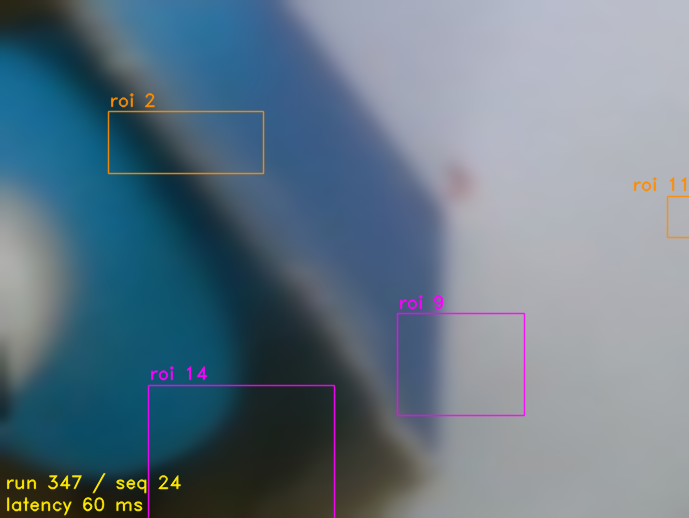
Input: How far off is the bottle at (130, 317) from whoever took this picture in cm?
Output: 19.3
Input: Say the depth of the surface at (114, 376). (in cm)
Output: 19.5
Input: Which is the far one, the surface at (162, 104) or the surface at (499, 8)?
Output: surface at (499, 8)
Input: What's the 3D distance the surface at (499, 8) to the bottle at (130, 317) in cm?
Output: 18.3
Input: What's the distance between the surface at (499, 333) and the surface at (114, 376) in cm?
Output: 19.4
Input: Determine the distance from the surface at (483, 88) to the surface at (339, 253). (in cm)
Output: 13.8
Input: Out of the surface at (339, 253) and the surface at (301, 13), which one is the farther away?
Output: surface at (301, 13)
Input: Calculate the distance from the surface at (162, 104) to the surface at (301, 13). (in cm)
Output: 16.2
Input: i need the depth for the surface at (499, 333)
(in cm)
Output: 36.9
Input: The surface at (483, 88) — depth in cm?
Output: 34.3
